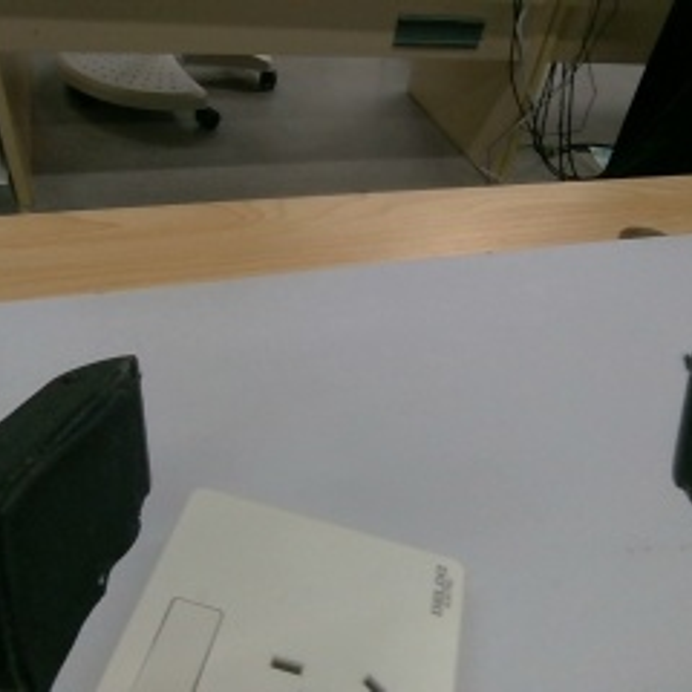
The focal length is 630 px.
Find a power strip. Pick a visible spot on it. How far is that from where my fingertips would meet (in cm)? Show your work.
Where the fingertips would meet: pixel (400, 387), depth ≈ 11.4 cm
Power strip: pixel (292, 612), depth ≈ 16.5 cm
Ahead = object depth - fingertip depth = 16.5 - 11.4 = 5.1 cm
Right of the fingertips ≈ -2.4 cm
Down from the fingertips ≈ 6.3 cm
Straight-line distance = sqrt(ahead^2 + right^2 + down^2) = sqrt(5.1^2 + (-2.4)^2 + 6.3^2) = 8.5 cm
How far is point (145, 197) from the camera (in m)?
1.422
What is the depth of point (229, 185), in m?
1.505
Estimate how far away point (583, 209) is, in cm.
43.5
